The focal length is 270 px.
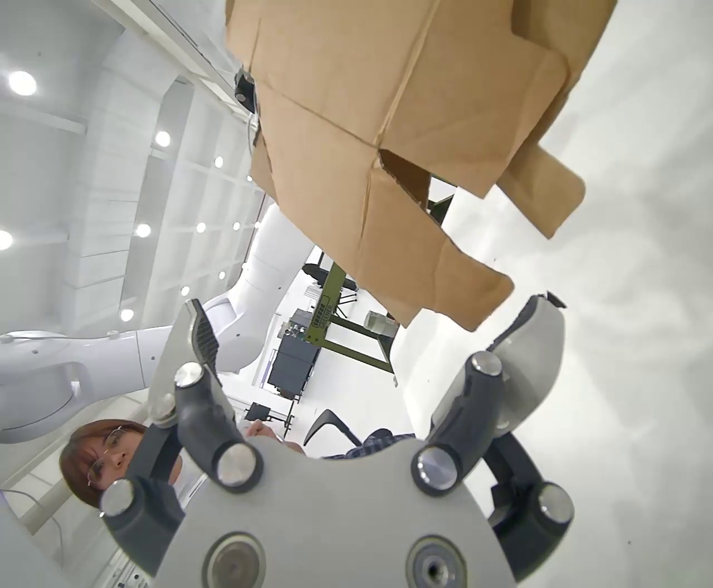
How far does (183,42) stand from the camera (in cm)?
338.7

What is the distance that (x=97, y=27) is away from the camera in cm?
269.8

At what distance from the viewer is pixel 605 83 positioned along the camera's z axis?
8.42 inches

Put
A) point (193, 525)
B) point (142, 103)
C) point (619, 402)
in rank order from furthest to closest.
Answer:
point (142, 103)
point (619, 402)
point (193, 525)

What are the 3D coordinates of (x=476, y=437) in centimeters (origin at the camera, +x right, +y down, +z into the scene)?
(3.1, 3.8, 6.5)

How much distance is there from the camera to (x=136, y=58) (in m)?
3.269

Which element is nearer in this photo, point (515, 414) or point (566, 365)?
point (515, 414)

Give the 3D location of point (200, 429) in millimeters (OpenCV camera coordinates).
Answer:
(-38, 36, 64)

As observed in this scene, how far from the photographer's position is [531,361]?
0.261 feet

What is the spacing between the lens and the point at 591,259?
0.186 m

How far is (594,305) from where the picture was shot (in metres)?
0.174

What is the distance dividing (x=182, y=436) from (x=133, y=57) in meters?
5.352

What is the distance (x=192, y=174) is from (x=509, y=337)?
5.939m

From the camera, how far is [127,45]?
309.4cm

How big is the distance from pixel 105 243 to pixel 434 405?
5209 mm

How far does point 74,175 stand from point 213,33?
9.679ft

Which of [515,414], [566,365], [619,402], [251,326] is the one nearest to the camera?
[515,414]

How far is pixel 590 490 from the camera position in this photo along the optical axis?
0.448 feet

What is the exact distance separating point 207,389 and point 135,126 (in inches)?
207.58

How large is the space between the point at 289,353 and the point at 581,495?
16.205ft

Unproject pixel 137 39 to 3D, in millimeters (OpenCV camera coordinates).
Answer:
(-2921, -3353, 3178)

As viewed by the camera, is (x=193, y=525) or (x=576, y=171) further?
(x=576, y=171)

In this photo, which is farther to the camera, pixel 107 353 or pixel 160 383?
pixel 107 353
